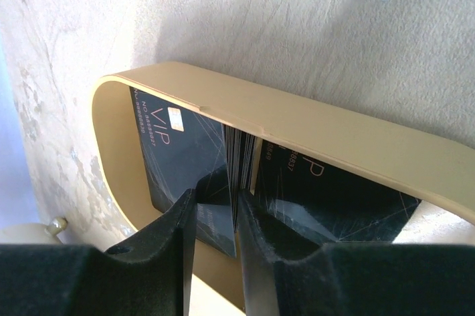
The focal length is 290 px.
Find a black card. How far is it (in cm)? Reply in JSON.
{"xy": [328, 203], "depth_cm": 12.6}
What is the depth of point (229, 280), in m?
0.152
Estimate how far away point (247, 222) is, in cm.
10.3
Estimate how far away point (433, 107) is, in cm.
9.3
